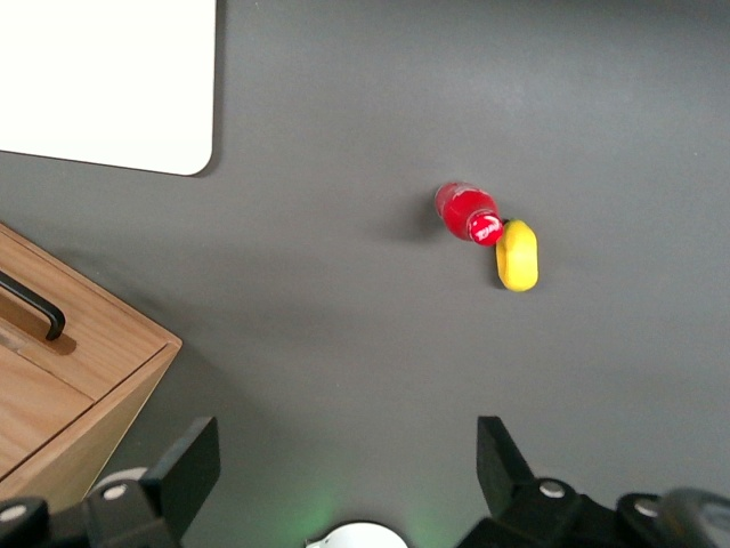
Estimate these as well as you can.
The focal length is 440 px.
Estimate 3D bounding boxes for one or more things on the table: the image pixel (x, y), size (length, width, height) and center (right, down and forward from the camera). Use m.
1. red bottle: [467, 210], [0.045, 0.040, 0.180], [0.094, -0.070, 0.438] m

